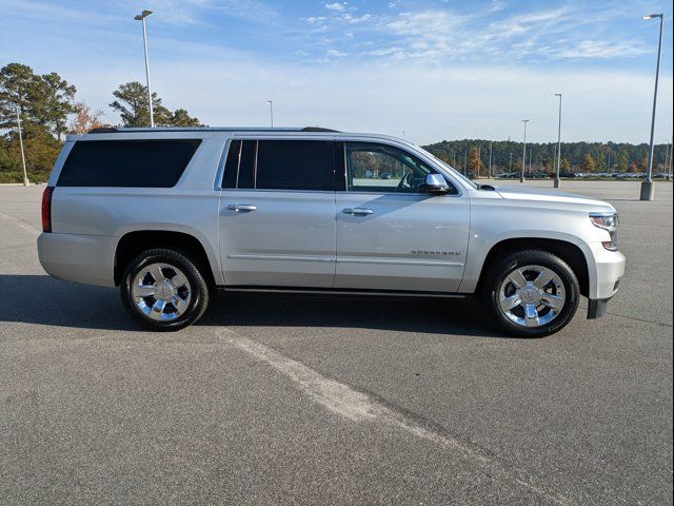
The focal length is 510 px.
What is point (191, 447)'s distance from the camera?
117 inches

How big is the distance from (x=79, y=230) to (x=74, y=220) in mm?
106

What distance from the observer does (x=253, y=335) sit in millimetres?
4949

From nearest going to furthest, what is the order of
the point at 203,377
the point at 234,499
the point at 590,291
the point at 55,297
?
the point at 234,499, the point at 203,377, the point at 590,291, the point at 55,297

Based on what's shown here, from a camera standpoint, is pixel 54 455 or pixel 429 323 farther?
pixel 429 323

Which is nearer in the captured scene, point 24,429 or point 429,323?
point 24,429

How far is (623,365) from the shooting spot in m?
4.18

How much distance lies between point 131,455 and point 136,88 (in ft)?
217

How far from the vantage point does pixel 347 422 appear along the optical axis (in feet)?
10.7

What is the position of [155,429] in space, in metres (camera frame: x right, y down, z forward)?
(-1.12, 1.08, 3.16)

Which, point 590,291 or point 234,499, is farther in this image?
point 590,291

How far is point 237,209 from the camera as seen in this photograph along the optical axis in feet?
15.9

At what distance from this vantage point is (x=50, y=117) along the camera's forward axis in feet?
208

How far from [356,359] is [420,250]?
3.99ft

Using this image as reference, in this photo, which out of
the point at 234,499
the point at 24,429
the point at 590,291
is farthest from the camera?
the point at 590,291

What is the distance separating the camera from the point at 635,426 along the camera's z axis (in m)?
3.19

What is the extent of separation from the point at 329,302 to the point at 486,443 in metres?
3.39

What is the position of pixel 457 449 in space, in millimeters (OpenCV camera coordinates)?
(689, 1123, 2938)

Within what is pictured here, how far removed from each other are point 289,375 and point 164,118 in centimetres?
6426

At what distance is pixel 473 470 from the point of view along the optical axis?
2729 mm

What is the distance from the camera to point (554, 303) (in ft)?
15.7

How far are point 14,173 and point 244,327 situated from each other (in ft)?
202

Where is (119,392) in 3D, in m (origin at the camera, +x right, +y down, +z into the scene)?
(-1.56, 1.00, 3.68)
